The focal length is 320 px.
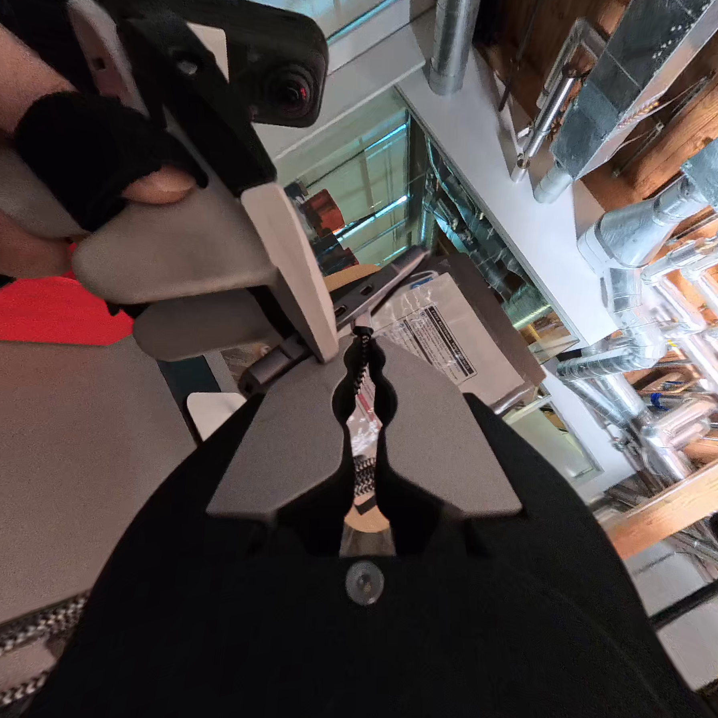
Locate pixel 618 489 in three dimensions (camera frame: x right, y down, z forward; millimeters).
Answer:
(3021, 1512, 3672)

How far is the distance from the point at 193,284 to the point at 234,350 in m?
1.167

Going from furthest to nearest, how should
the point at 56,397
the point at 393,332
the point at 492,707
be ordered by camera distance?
the point at 393,332 > the point at 56,397 > the point at 492,707

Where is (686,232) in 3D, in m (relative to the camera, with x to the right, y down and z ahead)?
(2.471, -0.961, 2.355)

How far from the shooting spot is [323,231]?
13.384 feet

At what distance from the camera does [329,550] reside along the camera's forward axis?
201mm

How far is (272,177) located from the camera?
0.097m

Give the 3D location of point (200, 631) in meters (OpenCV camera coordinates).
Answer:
(-0.022, 0.038, 0.046)

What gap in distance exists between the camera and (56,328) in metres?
0.294

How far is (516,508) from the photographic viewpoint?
0.064m

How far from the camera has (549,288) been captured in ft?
8.496

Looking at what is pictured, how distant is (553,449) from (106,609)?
4525 millimetres

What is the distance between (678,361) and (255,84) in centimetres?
350.0

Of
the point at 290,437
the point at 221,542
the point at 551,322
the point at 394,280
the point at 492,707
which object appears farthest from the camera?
the point at 551,322

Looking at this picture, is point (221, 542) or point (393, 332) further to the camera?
point (393, 332)

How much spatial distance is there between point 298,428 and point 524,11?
4.069m

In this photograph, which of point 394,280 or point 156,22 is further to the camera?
point 394,280

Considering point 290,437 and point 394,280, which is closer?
point 290,437

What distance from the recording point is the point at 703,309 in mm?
2397

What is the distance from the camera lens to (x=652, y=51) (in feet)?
4.641

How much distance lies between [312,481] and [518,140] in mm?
3485

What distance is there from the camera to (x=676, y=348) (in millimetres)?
2618

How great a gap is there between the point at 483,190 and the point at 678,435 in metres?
2.642
